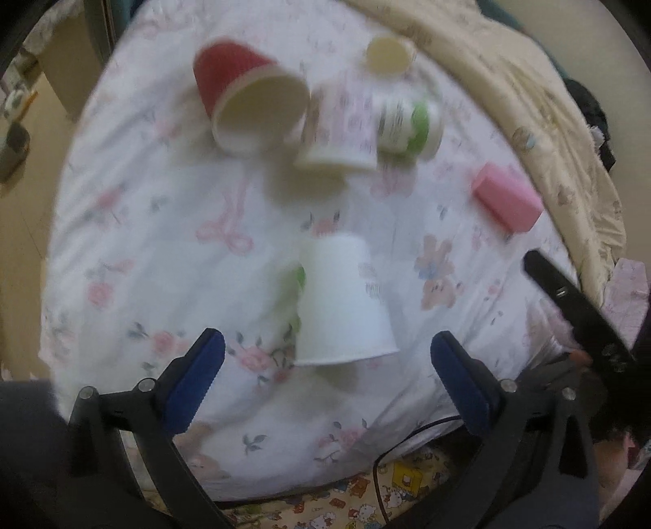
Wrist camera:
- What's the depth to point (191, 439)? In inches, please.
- ~5.1 in
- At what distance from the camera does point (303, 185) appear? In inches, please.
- ~8.7 in
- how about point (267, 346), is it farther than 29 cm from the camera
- Nope
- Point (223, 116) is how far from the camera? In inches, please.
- ~6.1 in
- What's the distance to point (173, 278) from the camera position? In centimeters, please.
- ~16.3 cm
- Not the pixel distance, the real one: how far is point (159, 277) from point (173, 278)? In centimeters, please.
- ~1.2 cm
